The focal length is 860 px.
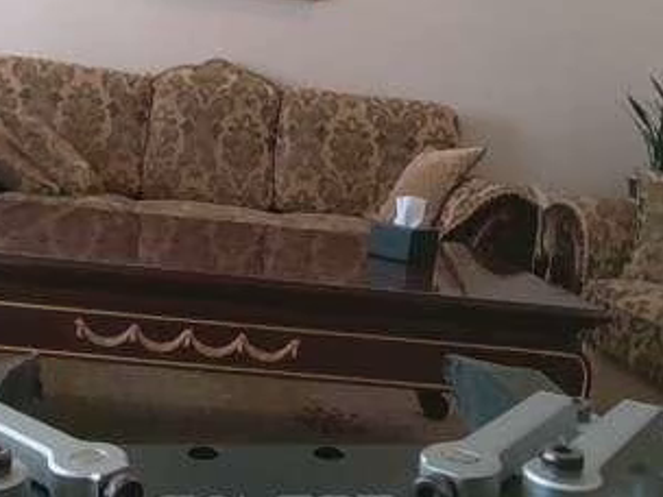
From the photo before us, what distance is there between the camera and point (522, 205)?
2994 millimetres

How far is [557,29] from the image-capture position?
3.853 metres

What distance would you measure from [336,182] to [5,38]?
155.6cm

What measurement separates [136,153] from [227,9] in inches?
30.96

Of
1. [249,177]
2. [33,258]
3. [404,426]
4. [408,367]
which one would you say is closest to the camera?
[33,258]

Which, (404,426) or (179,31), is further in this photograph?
(179,31)

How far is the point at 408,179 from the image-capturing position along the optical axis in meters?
3.319

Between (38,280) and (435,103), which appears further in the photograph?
(435,103)

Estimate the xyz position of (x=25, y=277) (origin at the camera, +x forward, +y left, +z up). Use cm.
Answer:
(161.1, 59.7, -5.9)

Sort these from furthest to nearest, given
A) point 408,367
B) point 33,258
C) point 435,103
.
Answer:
1. point 435,103
2. point 408,367
3. point 33,258

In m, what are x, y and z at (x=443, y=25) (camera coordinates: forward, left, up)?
(3.774, -0.485, 0.983)

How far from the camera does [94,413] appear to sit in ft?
7.224

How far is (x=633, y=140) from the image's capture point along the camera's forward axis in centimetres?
398.1

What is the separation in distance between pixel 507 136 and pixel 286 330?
242.0 centimetres

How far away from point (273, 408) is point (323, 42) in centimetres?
184.9

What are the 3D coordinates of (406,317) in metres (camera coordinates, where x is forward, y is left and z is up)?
(1.761, -0.144, -0.134)

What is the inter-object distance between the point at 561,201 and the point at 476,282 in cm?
99.3

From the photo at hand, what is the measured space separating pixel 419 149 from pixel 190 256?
1857mm

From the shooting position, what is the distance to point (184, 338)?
170.3cm

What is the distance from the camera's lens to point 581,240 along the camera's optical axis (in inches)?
107.83

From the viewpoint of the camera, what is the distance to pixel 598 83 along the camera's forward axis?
3919 millimetres

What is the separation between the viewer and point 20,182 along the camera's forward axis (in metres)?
2.817

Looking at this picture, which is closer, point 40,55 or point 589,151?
point 40,55
